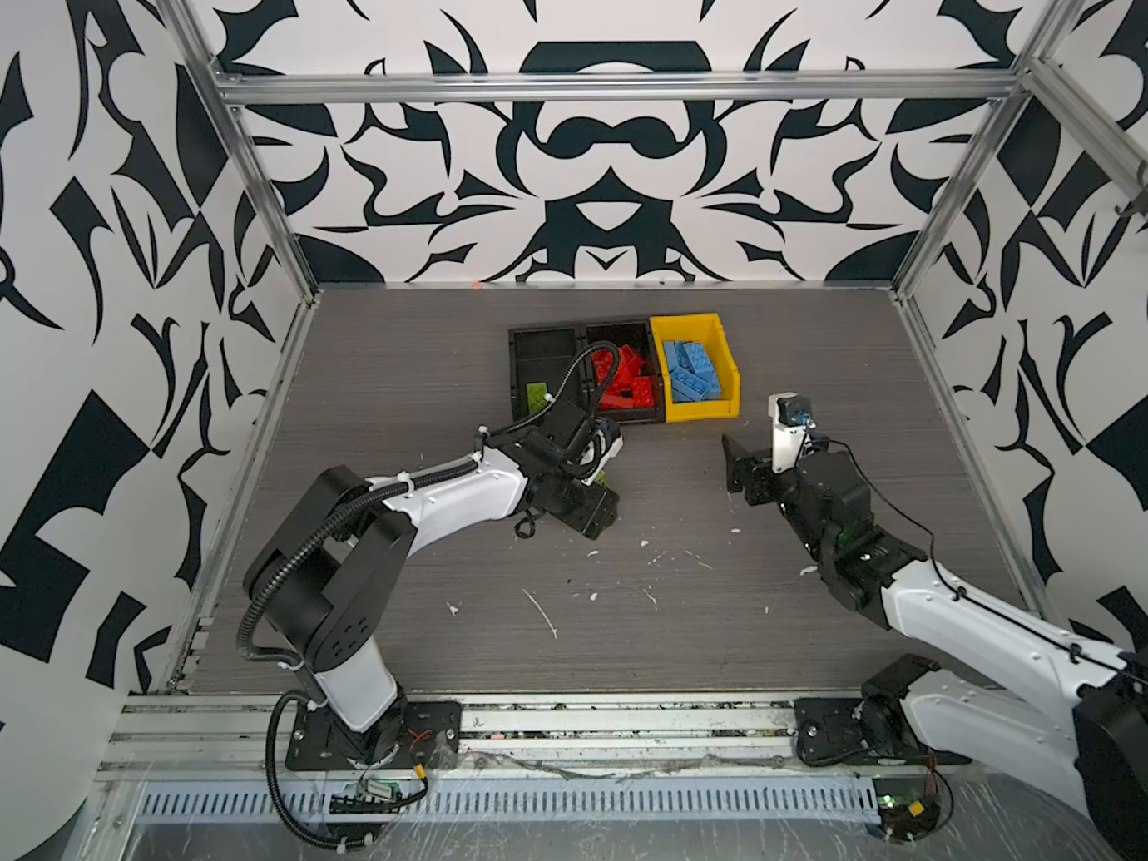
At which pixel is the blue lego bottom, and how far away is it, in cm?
(695, 378), 104.7 cm
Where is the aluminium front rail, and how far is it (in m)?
(151, 739), 0.765 m
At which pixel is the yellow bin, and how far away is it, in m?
(702, 377), 1.060 m
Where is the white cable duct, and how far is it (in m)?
(741, 799), 0.717 m
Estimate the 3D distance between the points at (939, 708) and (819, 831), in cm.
22.5
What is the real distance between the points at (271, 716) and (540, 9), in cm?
95.4
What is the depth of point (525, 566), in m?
0.90
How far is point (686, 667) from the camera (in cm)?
81.3
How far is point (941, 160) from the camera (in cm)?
107.5
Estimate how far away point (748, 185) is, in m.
1.12
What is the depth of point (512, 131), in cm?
103.3
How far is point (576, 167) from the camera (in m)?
1.09
